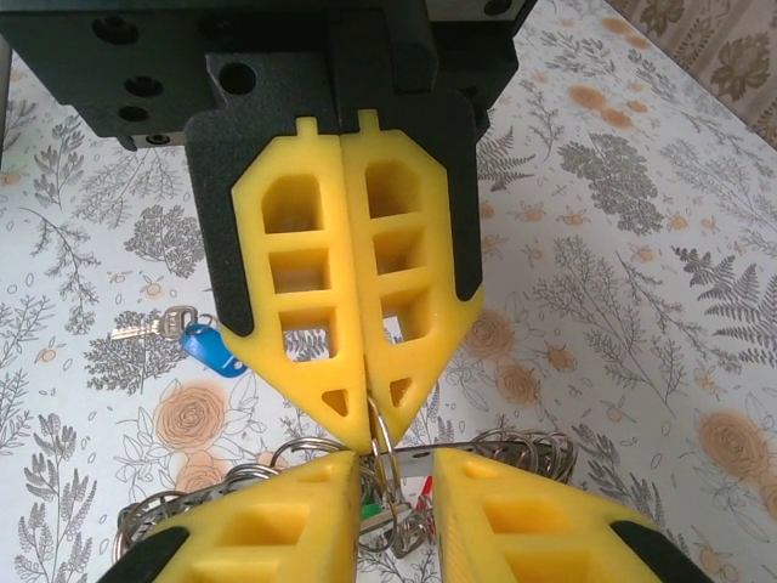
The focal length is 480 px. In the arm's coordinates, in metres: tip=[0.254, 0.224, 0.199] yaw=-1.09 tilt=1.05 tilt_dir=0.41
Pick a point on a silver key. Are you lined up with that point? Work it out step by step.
Silver key: pixel (176, 316)
Going straight down, the gripper lands at: (353, 563)
Gap right in the picture: about -0.121 m
Gap up in the picture: about 0.143 m
Picture right, in the arm's axes = (cos(yaw), sin(yaw)) = (cos(-1.09), sin(-1.09)) = (0.462, -0.887)
Picture up, in the arm's axes = (-sin(yaw), cos(yaw)) = (0.887, 0.462)
Move = gap right * picture right + gap up * picture up = -0.121 * (0.462, -0.887) + 0.143 * (0.887, 0.462) = (0.071, 0.173) m
New position = tip + move = (0.254, 0.224) + (0.071, 0.173) = (0.325, 0.397) m
Distance to move = sqrt(0.071^2 + 0.173^2) = 0.187 m
Lined up (within 0.02 m)? 0.187 >= 0.02, so no
